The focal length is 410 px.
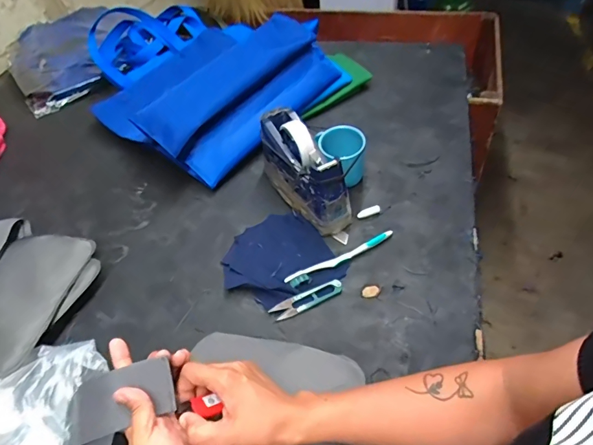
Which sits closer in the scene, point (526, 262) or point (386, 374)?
point (386, 374)

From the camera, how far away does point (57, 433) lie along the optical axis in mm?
456

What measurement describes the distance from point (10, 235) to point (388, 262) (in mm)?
560

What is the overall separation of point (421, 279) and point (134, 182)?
1.755ft

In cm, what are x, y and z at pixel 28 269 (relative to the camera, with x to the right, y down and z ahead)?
(-37.6, 6.6, 57.3)

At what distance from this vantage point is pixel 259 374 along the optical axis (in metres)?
0.402

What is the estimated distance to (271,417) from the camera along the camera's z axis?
364 millimetres

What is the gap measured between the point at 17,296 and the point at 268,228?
1.155ft

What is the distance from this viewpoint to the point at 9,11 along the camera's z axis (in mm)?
1139

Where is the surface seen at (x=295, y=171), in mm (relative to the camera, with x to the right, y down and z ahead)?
(-1, -77, 620)

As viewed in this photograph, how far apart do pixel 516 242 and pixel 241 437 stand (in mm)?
1464

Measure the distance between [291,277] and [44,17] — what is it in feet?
4.056

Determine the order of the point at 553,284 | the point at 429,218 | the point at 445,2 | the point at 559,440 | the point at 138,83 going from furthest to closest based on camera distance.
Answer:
the point at 445,2 → the point at 553,284 → the point at 138,83 → the point at 429,218 → the point at 559,440

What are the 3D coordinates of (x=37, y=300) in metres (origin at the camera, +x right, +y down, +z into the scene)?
(-0.343, 0.103, 0.541)

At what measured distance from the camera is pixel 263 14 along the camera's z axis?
65.28 inches

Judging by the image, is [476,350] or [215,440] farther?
[476,350]

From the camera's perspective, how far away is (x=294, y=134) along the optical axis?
61.7cm

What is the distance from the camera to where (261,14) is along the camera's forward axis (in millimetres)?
1660

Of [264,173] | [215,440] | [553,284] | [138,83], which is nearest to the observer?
[215,440]

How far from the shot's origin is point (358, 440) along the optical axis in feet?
1.208

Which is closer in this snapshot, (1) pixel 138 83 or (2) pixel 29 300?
(2) pixel 29 300

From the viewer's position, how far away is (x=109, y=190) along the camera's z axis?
75.0 centimetres

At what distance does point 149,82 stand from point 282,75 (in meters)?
0.306
